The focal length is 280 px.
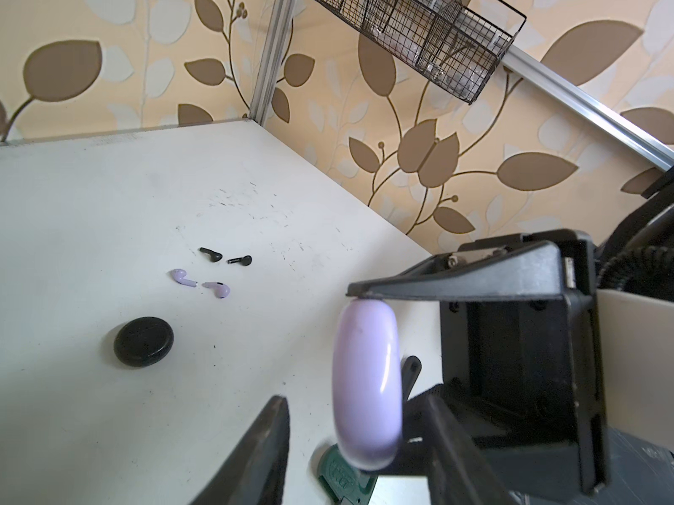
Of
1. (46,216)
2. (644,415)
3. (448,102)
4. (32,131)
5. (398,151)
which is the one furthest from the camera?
(398,151)

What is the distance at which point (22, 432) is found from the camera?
0.236m

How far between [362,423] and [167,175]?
547 mm

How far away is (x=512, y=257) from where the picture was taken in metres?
0.105

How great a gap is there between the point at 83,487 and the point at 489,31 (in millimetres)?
802

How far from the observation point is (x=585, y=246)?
0.112 m

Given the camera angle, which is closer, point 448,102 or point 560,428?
point 560,428

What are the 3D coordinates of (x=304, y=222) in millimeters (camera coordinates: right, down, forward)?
(-64, -57, 577)

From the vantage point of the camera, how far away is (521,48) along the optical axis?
529 mm

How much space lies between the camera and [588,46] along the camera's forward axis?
0.486m

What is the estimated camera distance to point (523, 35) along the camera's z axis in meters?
0.521

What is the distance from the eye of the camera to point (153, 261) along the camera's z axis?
0.382 m

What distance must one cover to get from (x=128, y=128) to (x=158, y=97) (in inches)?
3.20

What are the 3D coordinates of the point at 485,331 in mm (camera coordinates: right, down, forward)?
(77, 38, 141)

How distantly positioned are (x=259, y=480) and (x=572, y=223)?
2.561ft

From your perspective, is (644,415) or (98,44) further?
(98,44)

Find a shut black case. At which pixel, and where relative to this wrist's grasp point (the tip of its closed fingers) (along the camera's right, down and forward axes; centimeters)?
(144, 341), offset (-19.8, 3.3, 20.4)

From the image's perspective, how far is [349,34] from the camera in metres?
0.665
